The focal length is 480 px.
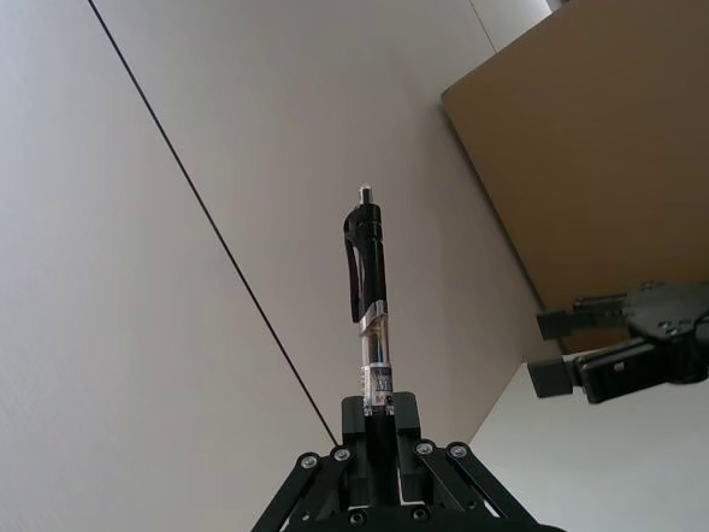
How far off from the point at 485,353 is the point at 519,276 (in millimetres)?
218

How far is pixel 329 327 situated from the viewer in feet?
1.918

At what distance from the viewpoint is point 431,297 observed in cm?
72.9

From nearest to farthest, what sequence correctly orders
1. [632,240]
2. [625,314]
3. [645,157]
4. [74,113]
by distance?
[625,314]
[74,113]
[645,157]
[632,240]

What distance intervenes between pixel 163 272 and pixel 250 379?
0.462 ft

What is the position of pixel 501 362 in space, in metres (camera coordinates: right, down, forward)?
(0.249, 0.164, 0.805)

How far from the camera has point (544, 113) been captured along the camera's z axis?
30.45 inches

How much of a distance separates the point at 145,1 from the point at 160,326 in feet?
1.230

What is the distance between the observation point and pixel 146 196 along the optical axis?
1.571 ft

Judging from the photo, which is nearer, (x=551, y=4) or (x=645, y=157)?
(x=645, y=157)

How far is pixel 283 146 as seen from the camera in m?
0.616

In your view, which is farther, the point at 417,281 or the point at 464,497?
the point at 417,281

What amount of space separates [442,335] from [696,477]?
34.5 cm

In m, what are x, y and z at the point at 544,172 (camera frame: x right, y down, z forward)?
(0.329, -0.161, 0.809)

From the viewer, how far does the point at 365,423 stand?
161 millimetres

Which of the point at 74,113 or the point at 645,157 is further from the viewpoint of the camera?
the point at 645,157

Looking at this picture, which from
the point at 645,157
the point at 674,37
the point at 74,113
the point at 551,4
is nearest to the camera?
the point at 74,113

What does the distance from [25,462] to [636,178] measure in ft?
2.719

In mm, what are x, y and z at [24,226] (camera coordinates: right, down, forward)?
(-280, -33, 400)

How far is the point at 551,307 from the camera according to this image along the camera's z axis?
89.4 centimetres

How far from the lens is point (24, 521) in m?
0.346

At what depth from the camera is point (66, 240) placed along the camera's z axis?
0.419 meters

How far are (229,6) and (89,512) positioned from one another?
592 millimetres
